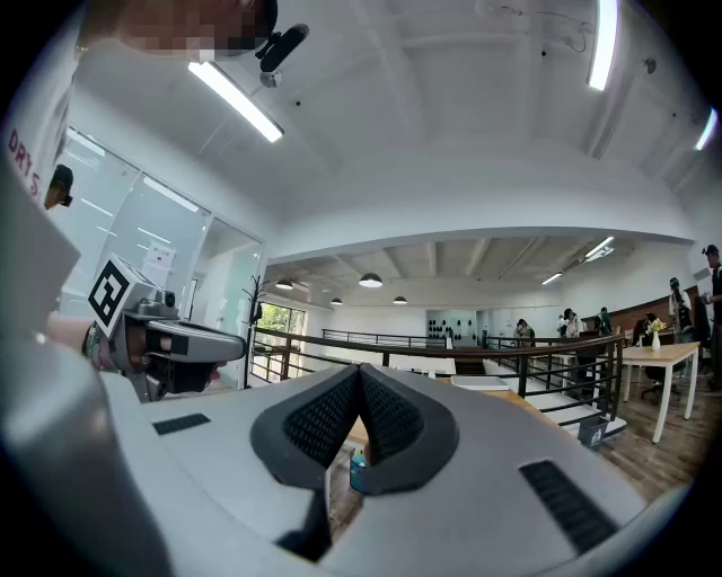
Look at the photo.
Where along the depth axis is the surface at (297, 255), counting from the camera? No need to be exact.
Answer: 2.4 metres
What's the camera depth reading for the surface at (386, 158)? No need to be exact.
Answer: 2.2 metres
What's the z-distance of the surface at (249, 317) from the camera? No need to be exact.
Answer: 2.1 metres
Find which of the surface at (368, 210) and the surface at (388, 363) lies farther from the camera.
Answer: the surface at (368, 210)
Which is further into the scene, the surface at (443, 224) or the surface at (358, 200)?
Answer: the surface at (358, 200)
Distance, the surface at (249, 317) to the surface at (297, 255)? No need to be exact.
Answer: 1.1 metres
